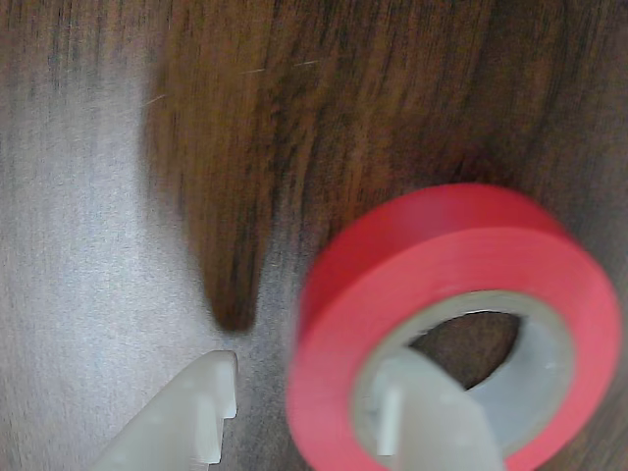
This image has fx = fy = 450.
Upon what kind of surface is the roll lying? A dark wooden surface
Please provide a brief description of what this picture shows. A roll of red tape rests on a dark brown wood-grain surface, with the pale tips of a gripper visible at the bottom, one of them reaching over the roll's hollow centre.
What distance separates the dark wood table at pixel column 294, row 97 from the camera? I'd say 11.1 cm.
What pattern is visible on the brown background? Streaked wood grain
